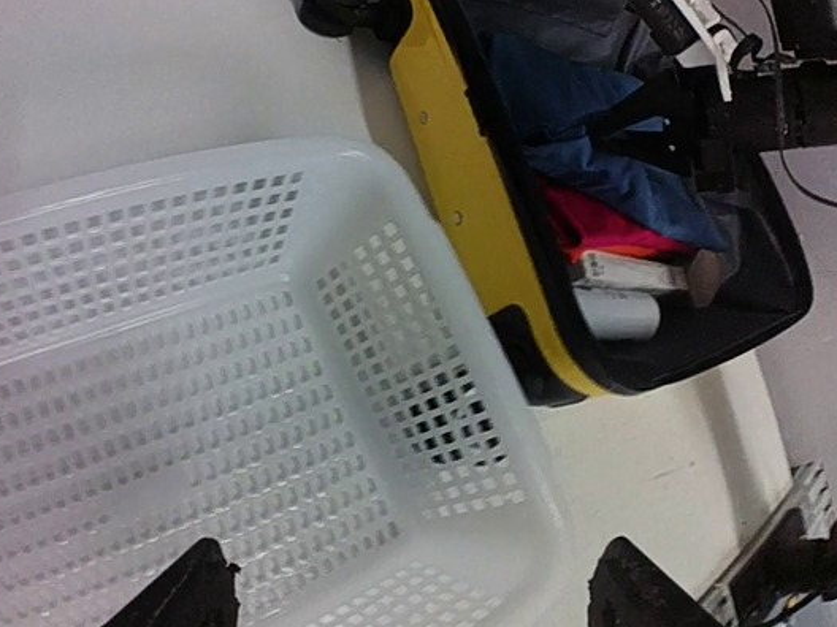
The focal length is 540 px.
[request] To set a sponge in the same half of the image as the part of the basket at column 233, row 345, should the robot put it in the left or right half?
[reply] Left.
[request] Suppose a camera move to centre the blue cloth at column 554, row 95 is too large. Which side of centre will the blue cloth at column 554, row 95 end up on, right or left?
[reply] Left.
